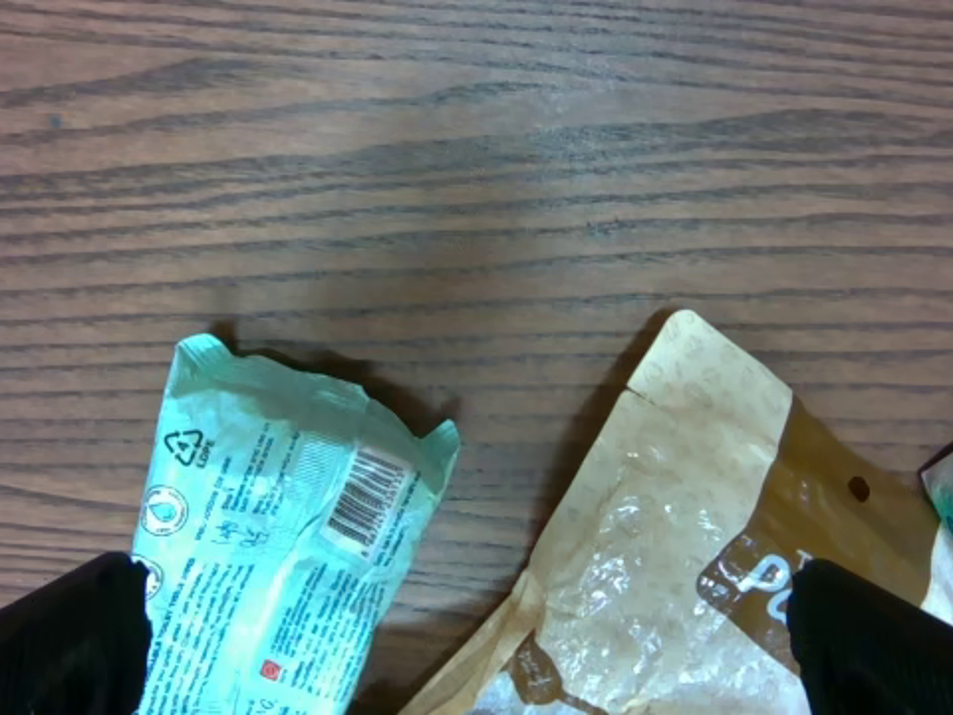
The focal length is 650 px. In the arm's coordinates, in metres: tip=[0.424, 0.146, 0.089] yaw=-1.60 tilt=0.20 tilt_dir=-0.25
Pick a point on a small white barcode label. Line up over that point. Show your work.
Small white barcode label: at (380, 473)
Spot straight below the gripper: (469, 401)
Gap right in the image ≈ -0.024 m
Gap up in the image ≈ -0.013 m
Image right, in the arm's axes = (cos(yaw), sin(yaw)) = (cos(-1.60), sin(-1.60)) = (-0.029, -1.000)
Image up, in the arm's axes = (-sin(yaw), cos(yaw)) = (1.000, -0.029)
Move = gap right · image right + gap up · image up = -0.024 · (-0.029, -1.000) + (-0.013) · (1.000, -0.029) = (-0.012, 0.024) m
New position = tip + move = (0.424, 0.146) + (-0.012, 0.024) = (0.412, 0.170) m
Distance to move = √((-0.012)² + 0.024²) = 0.027 m
Lined up before the move (within 0.02 m)? 0.027 ≥ 0.02, so no
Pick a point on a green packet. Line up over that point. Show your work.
Green packet: at (296, 479)
Spot straight below the gripper: (469, 401)
Gap right in the image ≈ -0.045 m
Gap up in the image ≈ -0.013 m
Image right, in the arm's axes = (cos(yaw), sin(yaw)) = (cos(-1.60), sin(-1.60)) = (-0.029, -1.000)
Image up, in the arm's axes = (-sin(yaw), cos(yaw)) = (1.000, -0.029)
Move = gap right · image right + gap up · image up = -0.045 · (-0.029, -1.000) + (-0.013) · (1.000, -0.029) = (-0.012, 0.045) m
New position = tip + move = (0.424, 0.146) + (-0.012, 0.045) = (0.412, 0.191) m
Distance to move = √((-0.012)² + 0.045²) = 0.047 m
Lined up before the move (within 0.02 m)? 0.047 ≥ 0.02, so no
